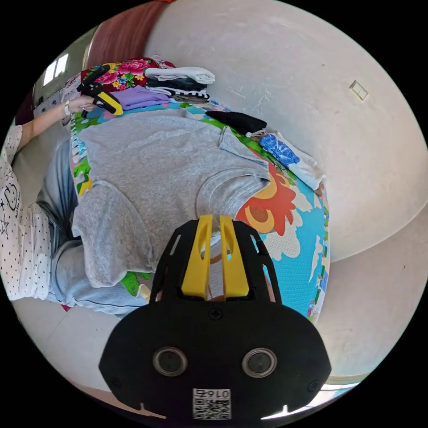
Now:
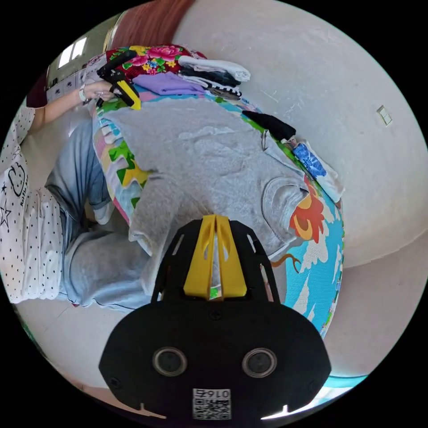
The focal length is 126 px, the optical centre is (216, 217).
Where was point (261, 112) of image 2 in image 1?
[229, 110]
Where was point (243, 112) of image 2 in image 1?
[207, 113]
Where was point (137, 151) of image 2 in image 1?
[92, 165]
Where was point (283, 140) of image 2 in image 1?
[248, 134]
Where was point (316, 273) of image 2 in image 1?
[280, 271]
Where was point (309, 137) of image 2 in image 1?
[280, 128]
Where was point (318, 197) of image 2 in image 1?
[289, 186]
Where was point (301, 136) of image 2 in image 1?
[272, 128]
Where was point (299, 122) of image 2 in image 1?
[269, 115]
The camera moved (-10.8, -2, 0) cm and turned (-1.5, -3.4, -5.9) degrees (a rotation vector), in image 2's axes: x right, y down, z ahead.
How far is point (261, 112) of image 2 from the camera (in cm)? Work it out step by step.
In image 1: (229, 110)
Lens distortion: too large to triangulate
Depth by eye ~ 72.3 cm
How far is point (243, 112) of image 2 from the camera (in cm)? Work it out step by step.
In image 1: (207, 113)
Lens distortion: too large to triangulate
Depth by eye ~ 54.8 cm
